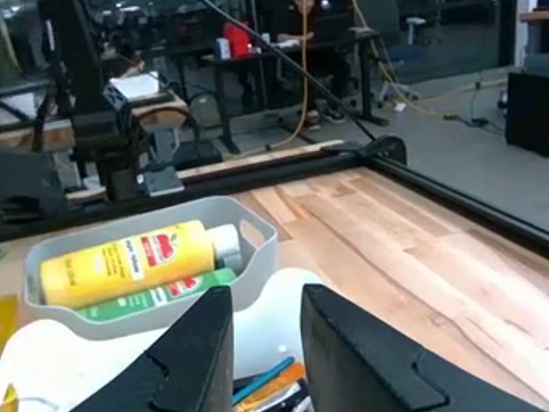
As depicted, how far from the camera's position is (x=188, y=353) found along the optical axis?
7.3 centimetres

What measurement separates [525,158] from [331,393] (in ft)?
11.79

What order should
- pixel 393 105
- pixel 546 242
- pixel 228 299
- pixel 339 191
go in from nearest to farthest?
pixel 228 299 → pixel 546 242 → pixel 339 191 → pixel 393 105

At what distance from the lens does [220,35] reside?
3.97 m

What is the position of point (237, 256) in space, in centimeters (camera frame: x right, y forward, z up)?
(-3.2, 44.2, -4.4)

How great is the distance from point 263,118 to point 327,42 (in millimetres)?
917

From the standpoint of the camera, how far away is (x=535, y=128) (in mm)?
3327

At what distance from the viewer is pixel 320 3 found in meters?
4.02

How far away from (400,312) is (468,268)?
9.7cm

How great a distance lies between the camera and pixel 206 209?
1.623ft

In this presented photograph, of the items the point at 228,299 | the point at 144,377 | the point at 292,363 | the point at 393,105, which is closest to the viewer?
the point at 144,377

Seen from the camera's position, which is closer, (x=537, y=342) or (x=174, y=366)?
(x=174, y=366)

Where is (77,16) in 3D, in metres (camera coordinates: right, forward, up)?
(-0.225, 0.579, 0.215)

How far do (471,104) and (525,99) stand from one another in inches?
44.24

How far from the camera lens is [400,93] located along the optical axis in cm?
458.0

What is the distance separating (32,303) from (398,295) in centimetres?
29.6

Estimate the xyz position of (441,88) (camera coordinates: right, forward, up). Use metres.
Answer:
(1.412, 4.623, 1.001)

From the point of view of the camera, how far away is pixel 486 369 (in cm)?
35.2

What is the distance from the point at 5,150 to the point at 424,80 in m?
4.58

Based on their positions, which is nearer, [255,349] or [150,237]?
[255,349]

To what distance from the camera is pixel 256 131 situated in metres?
4.65

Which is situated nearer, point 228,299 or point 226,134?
point 228,299

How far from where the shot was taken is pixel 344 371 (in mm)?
83
